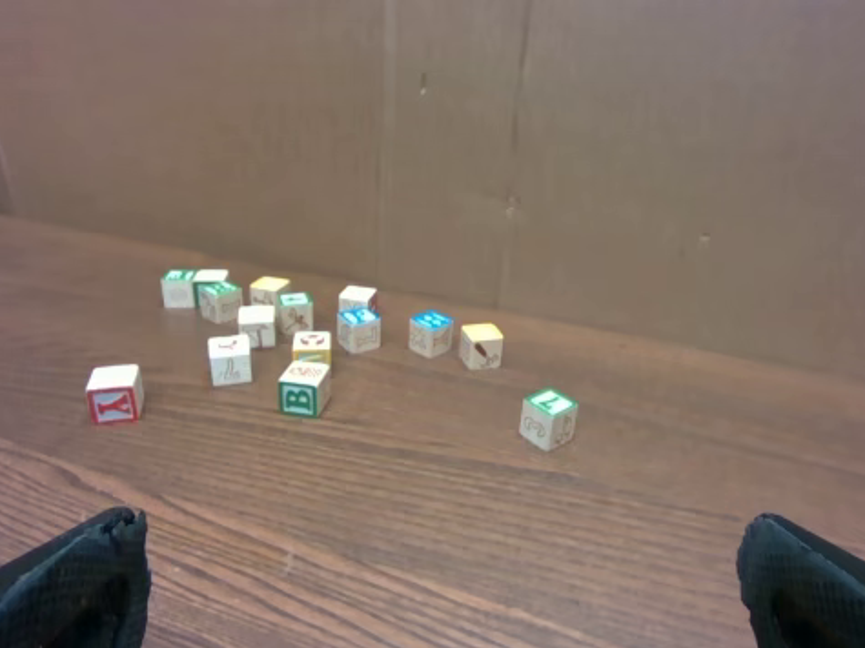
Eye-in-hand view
Should the gripper head right in the camera's view if it wants to get sideways closer to the wooden cube @ 230,348?
[1] yes
[2] no
2
A pointer held at the teal-faced cube @ 432,326 should indicate the wooden cube @ 230,348. Which way in the image does it aim horizontally, left or right?
[1] right
[2] left
2
With the camera turning leftward, would whatever is at the centre of the current view leave the shot later or earlier than the small cube @ 117,381?
[1] later
[2] earlier
2
Which way should the camera pan to push the small cube @ 117,381 out of the frame as quickly as possible: right or left?
[1] right
[2] left
1
